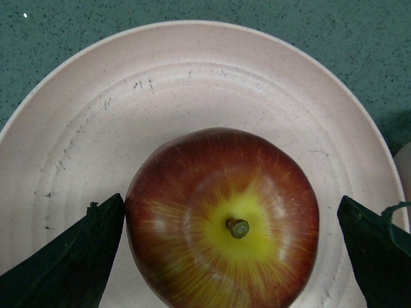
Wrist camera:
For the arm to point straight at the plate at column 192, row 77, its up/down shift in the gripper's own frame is 2.9 cm up.
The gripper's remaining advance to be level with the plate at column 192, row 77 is 9.0 cm.
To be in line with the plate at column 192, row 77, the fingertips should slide 1.8 cm left.
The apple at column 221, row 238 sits 2.2 cm from the gripper's fingertips.
